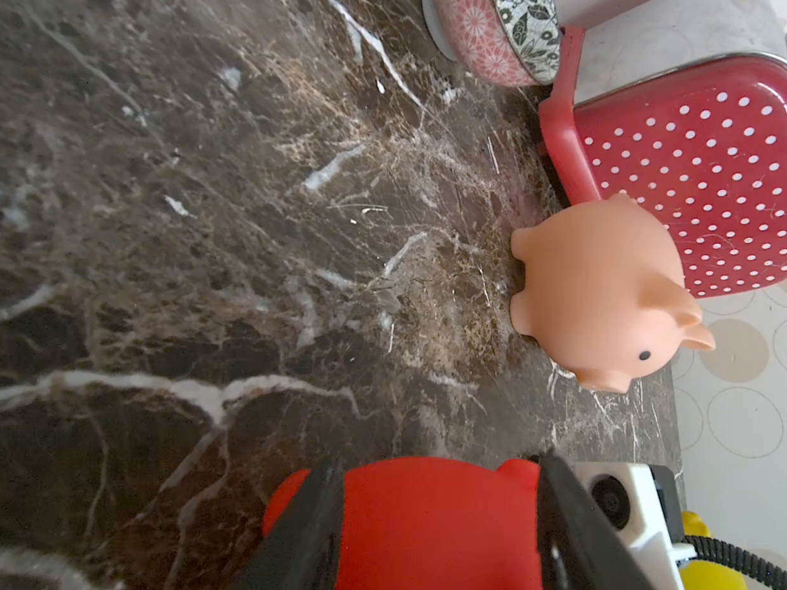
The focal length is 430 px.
Find which of the yellow piggy bank @ (x=714, y=584) and the pale pink piggy bank @ (x=598, y=287) lies farther from the camera. The yellow piggy bank
In this image, is the pale pink piggy bank @ (x=598, y=287) narrower than 7 centimeters? (yes/no) No
